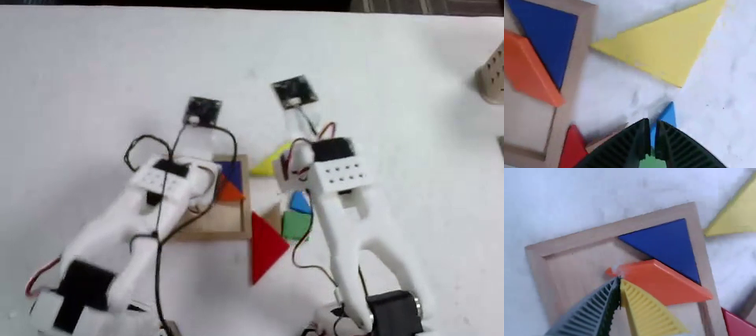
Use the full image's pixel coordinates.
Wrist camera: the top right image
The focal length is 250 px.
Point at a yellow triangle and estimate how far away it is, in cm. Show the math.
Position in the image: (661, 45)
Opposite edges: (659, 18), (684, 83)
Span in pixels = √((684 − 659)² + (83 − 18)²) = 70 px
Real span ≈ 4.7 cm
Depth = focal length × real span / span in pixels = 250 × 4.7 / 70 = 16.8 cm
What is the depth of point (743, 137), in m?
0.185
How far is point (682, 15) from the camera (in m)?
0.166
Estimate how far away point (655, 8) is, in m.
0.172
